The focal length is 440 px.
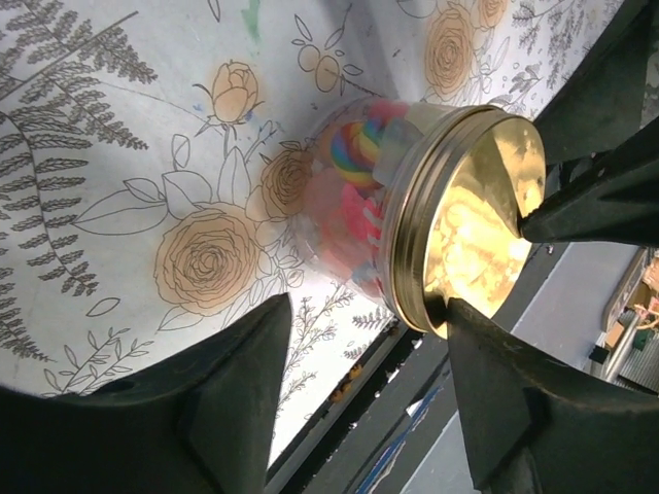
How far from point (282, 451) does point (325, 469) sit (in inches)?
1.93

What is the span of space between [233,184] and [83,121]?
0.05 meters

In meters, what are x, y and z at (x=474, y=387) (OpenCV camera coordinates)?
(0.036, 0.035, 0.106)

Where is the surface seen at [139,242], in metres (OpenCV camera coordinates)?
(-0.057, -0.001, 0.141)

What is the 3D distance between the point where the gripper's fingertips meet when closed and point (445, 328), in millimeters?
28

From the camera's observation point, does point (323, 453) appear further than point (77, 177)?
Yes

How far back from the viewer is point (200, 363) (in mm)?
90

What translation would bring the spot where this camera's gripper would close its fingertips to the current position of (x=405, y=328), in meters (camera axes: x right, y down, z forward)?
(0.037, 0.034, 0.141)

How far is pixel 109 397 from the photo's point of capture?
0.07m

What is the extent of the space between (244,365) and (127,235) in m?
0.07

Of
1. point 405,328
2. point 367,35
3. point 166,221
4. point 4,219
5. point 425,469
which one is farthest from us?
point 425,469

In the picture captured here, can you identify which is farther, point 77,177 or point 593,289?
point 593,289

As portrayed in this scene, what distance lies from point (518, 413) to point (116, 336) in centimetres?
12.4

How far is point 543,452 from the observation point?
0.06 meters

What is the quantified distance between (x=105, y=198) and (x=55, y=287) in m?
0.03

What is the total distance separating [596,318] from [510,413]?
687 mm

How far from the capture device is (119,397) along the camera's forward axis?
2.62 inches

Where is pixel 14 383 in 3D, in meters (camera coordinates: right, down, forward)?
(-0.087, 0.038, 0.132)

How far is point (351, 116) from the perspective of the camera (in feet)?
0.55

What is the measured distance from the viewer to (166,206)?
0.14 metres

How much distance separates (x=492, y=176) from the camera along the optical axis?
0.14 m

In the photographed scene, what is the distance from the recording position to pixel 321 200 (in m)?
0.17

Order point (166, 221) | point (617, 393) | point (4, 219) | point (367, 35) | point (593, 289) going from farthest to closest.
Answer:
1. point (593, 289)
2. point (367, 35)
3. point (166, 221)
4. point (4, 219)
5. point (617, 393)

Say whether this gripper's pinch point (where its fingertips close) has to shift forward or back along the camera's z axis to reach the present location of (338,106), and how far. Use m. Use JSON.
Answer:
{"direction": "forward", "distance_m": 0.026}

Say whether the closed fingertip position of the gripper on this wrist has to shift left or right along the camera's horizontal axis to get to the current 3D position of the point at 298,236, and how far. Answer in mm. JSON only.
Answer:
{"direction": "left", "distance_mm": 25}

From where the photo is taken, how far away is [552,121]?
0.578 ft

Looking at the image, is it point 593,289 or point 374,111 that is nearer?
point 374,111
